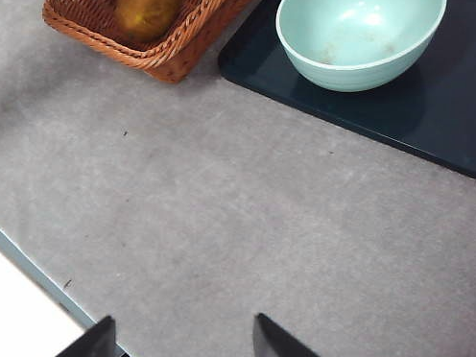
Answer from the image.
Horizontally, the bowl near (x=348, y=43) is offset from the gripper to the right.
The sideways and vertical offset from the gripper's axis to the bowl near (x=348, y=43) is 14.6 cm right and 8.3 cm up.
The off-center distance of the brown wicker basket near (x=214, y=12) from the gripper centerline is 2.9 cm right.
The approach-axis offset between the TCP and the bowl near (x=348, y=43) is 31.0 cm.
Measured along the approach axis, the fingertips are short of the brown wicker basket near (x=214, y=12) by 33.5 cm.
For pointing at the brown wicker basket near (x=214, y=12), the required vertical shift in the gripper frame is up.
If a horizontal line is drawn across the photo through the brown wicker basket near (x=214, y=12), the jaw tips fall below it.
